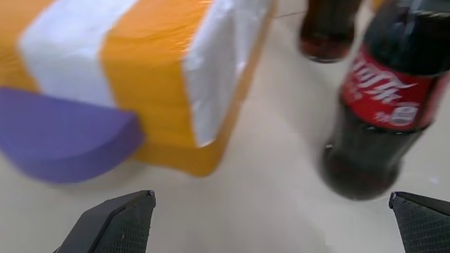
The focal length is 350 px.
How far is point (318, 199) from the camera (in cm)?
25.2
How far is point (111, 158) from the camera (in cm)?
22.1
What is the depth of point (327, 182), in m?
0.259
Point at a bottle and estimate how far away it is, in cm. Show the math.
Location: (397, 78)
Edge pixels: (356, 57), (443, 92)
Span in the image = sqrt((443 - 356)**2 + (92 - 57)**2) = 94 px
True span ~ 4.7 cm
Distance = focal length * true span / span in the image = 350 * 4.7 / 94 = 17.5 cm
